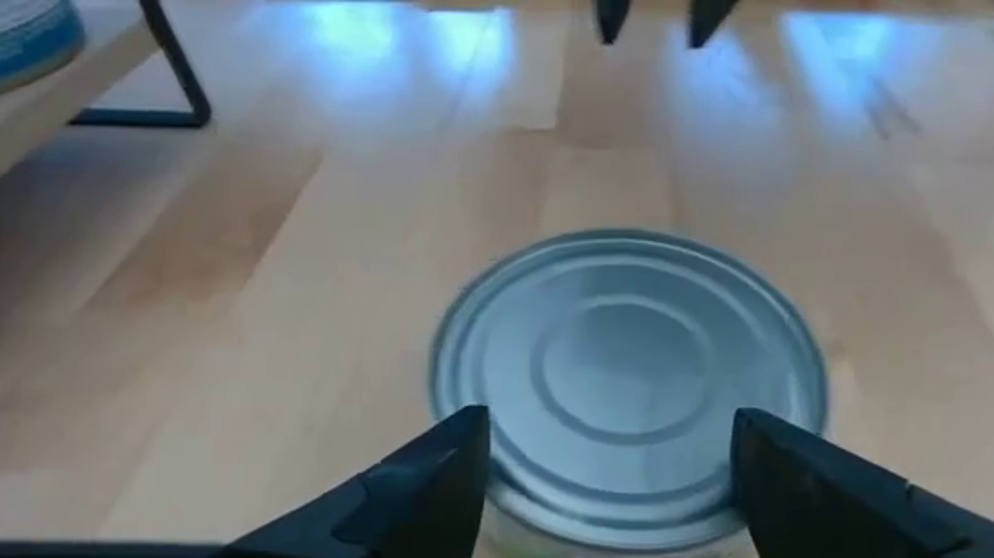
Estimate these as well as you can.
How far forward must the end effector still travel before its fingertips draw level with the tuna tin @ x=617, y=336 in cm? Reply in plain English. -> Approximately 2.5 centimetres.
sideways and vertical correction to aim the gripper at the tuna tin @ x=617, y=336 in cm? Reply in plain English. -> 0.2 centimetres right and 1.1 centimetres up in the gripper's own frame.
